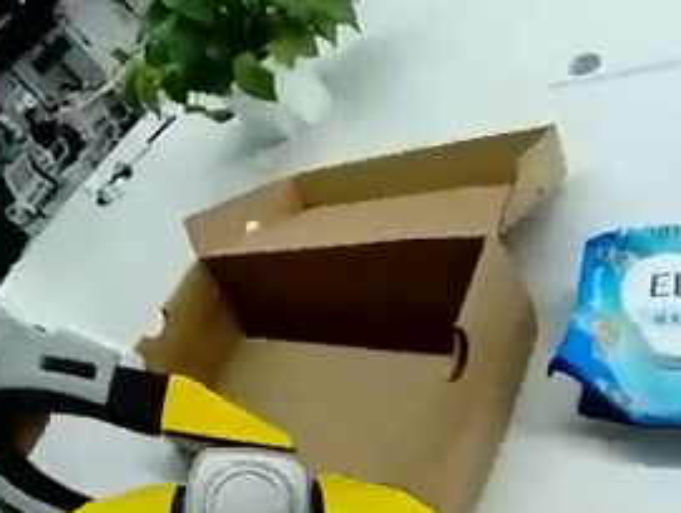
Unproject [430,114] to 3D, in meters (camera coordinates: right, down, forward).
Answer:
(0.109, -0.164, 0.599)

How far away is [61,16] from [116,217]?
598.0 cm

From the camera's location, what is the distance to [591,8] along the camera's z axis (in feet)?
1.791

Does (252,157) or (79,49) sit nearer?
(252,157)

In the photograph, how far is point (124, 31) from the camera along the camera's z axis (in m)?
5.797

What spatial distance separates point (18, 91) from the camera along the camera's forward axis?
545.5 centimetres

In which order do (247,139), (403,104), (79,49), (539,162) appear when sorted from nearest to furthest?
(539,162)
(403,104)
(247,139)
(79,49)

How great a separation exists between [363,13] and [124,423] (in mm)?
1064

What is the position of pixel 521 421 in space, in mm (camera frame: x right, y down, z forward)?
(109, 95, 290)

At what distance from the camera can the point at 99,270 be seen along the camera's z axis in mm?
911

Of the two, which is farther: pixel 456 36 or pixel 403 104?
pixel 456 36

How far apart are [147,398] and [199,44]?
58.5 centimetres

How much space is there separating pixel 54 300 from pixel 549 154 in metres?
0.975

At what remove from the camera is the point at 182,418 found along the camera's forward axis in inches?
6.71

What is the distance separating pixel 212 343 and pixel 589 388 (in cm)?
33.8

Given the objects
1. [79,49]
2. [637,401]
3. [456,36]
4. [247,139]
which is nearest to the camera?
[637,401]

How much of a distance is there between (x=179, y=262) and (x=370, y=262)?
44.3cm

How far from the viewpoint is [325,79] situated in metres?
0.895

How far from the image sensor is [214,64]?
0.664 meters

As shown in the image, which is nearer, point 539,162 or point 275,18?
point 539,162

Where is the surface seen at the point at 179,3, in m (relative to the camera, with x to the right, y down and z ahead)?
(-0.196, -0.326, 0.602)

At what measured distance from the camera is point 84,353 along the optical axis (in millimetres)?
180

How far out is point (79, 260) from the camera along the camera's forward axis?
1051mm
